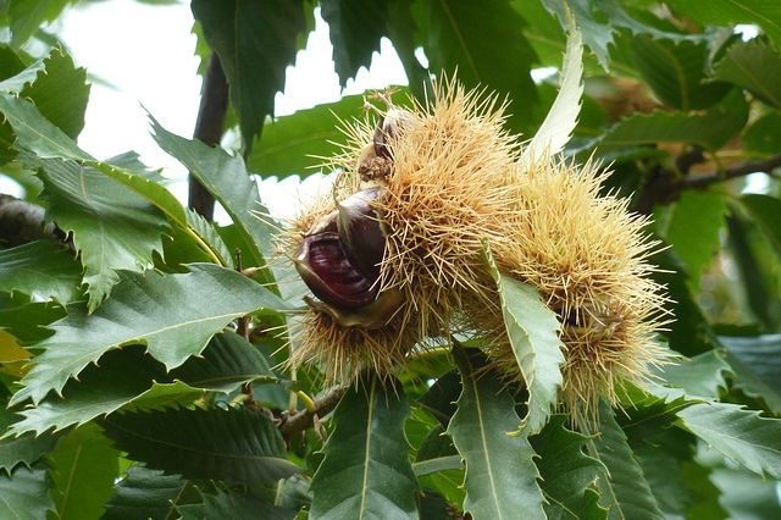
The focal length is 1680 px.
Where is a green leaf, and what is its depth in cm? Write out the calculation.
Pixel: (147, 322)
Edges: (12, 398), (256, 283)
Span in the image = √((256 − 12)² + (398 − 283)²) = 270 px
Physical span ≈ 7.2 cm
Distance = focal length × physical span ÷ span in the image = 1680 × 7.2 ÷ 270 = 44.8 cm
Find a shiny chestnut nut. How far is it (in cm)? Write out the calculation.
Pixel: (344, 253)
Edges: (332, 305), (361, 191)
Span in the image = √((361 − 332)² + (305 − 191)²) = 118 px
Physical span ≈ 3.2 cm
Distance = focal length × physical span ÷ span in the image = 1680 × 3.2 ÷ 118 = 45.6 cm
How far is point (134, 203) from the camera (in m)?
0.50
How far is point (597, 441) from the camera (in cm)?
47.8
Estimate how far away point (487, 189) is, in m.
0.45
